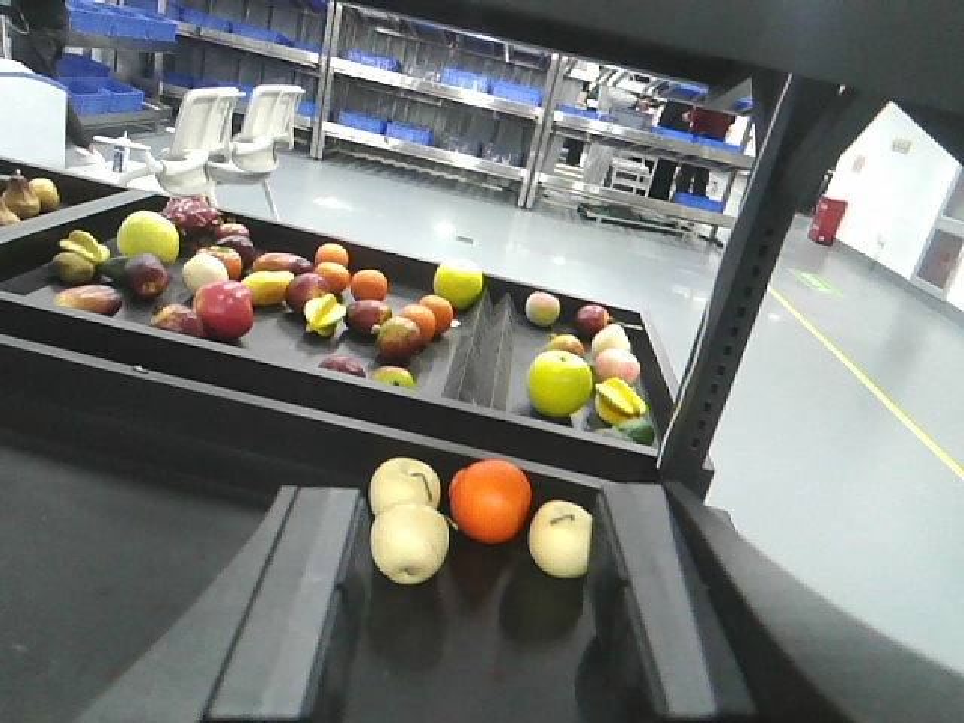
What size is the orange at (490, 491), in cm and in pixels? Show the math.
Actual size ≈ 9.3 cm
Edge pixels: (490, 460), (490, 543)
Size in the image = 543 - 460 = 83 px
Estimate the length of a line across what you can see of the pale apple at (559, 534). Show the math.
Actual size ≈ 8.1 cm
Edge pixels: (555, 575), (563, 500)
Size in the image = √((563 - 555)² + (575 - 500)²) = 75 px
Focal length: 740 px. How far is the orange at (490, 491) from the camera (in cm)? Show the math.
Distance from the camera = focal length · actual size / size in the image = 740 · 9.3 / 83 = 82.9 cm
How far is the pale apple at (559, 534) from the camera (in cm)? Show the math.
Distance from the camera = focal length · actual size / size in the image = 740 · 8.1 / 75 = 79.9 cm
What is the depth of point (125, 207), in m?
1.556
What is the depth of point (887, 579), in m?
2.362
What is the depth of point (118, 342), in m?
1.019
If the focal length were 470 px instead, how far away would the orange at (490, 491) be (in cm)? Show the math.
Distance from the camera = focal length · actual size / size in the image = 470 · 9.3 / 83 = 52.7 cm
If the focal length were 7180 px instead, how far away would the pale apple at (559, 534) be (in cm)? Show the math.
Distance from the camera = focal length · actual size / size in the image = 7180 · 8.1 / 75 = 775.4 cm
